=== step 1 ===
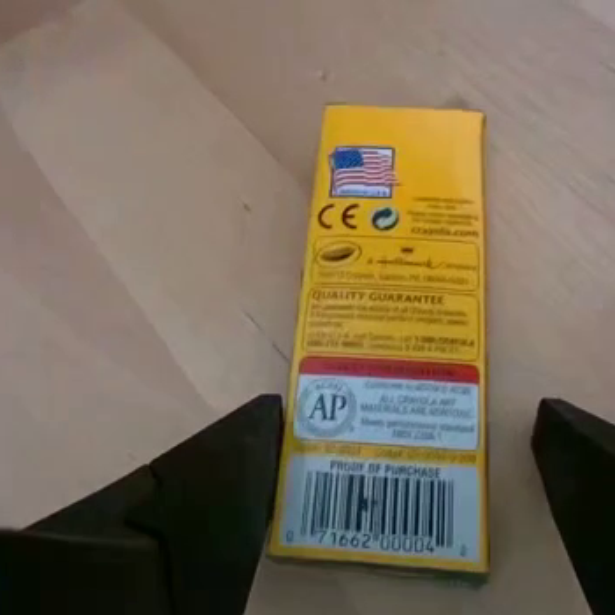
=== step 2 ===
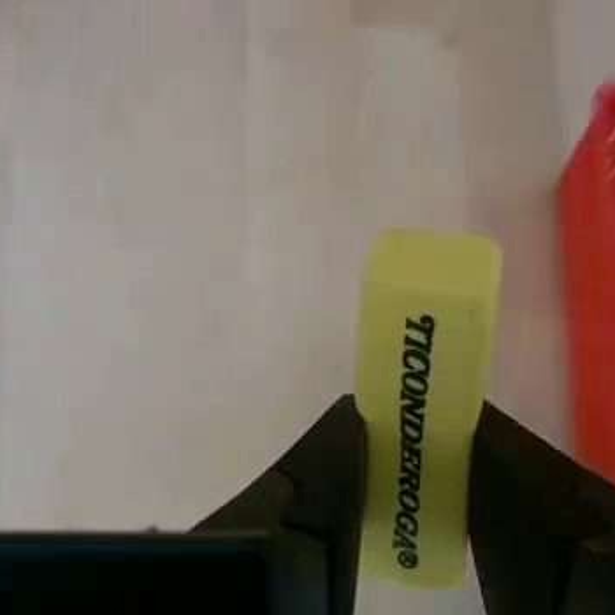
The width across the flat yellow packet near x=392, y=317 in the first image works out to four centimetres.
